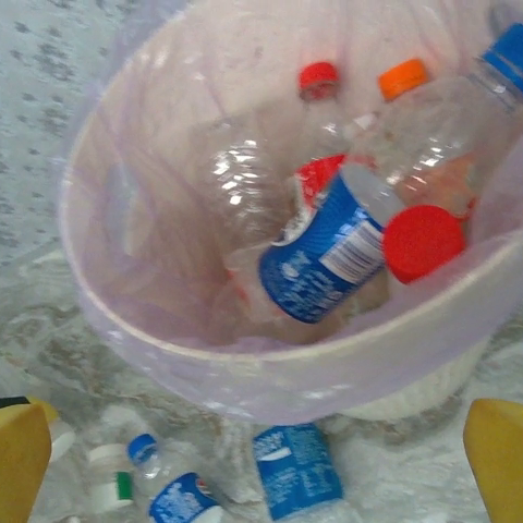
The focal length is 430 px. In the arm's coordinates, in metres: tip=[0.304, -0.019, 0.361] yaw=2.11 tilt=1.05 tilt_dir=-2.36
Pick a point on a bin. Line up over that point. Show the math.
Bin: pixel (132, 213)
Going straight down, the gripper lands at: (413, 495)
Error right in the image: about -0.116 m
Error up in the image: about 0.152 m
Image right, in the arm's axes = (cos(yaw), sin(yaw)) = (cos(2.11), sin(2.11)) = (-0.513, 0.858)
Image up, in the arm's axes = (-sin(yaw), cos(yaw)) = (-0.858, -0.513)
Move = error right * image right + error up * image up = -0.116 * (-0.513, 0.858) + 0.152 * (-0.858, -0.513) = (-0.071, -0.178) m
Goal = tip + move = (0.304, -0.019) + (-0.071, -0.178) = (0.233, -0.197) m
Length of the move = sqrt((-0.071)^2 + (-0.178)^2) = 0.192 m
Lined up to begin with (within 0.02 m)? 0.192 >= 0.02, so no
